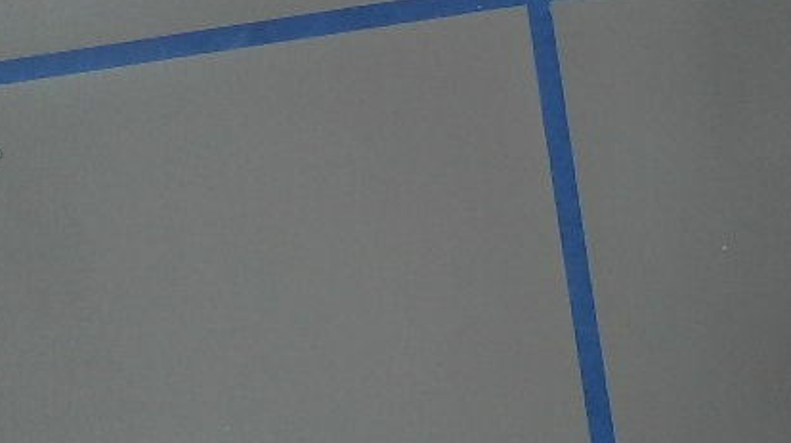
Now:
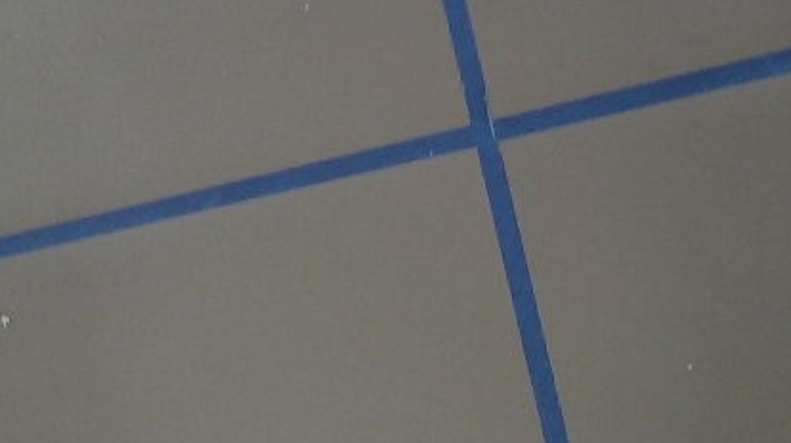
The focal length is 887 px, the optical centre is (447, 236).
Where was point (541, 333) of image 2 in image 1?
[578, 202]
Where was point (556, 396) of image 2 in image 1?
[588, 268]
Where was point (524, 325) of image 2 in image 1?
[561, 193]
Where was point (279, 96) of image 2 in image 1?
out of view
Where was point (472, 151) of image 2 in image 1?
[522, 8]
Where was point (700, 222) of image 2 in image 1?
[749, 99]
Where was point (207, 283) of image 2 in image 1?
[224, 126]
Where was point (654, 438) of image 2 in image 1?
[685, 317]
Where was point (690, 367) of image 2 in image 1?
[727, 247]
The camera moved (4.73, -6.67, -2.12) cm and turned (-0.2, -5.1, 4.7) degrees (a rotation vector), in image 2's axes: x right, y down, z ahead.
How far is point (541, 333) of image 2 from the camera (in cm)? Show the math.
Same point in image 1: (578, 202)
Lens distortion: small
With the camera's turn undone = (578, 202) rotated by (0.2, 5.1, -4.7) degrees = (656, 184)
Parallax in y = 184 − 333 = -149 px
Pixels from centre = 184 − 236 = -52 px
Depth = (focal length × move down − pixels from centre × move ahead) / parallax = (887 × (-6.67) − (-52) × (-2.12)) / (-149) = (-5916.29 − 110.24) / (-149) = -6026.53 / (-149) = 40.4 cm
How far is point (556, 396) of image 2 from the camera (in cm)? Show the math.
Same point in image 1: (588, 268)
Lens distortion: small
With the camera's turn undone = (588, 268) rotated by (0.2, 5.1, -4.7) degrees = (672, 250)
Parallax in y = 250 − 396 = -146 px
Pixels from centre = 250 − 236 = 14 px
Depth = (focal length × move down − pixels from centre × move ahead) / parallax = (887 × (-6.67) − 14 × (-2.12)) / (-146) = (-5916.29 − (-29.68)) / (-146) = -5886.61 / (-146) = 40.3 cm
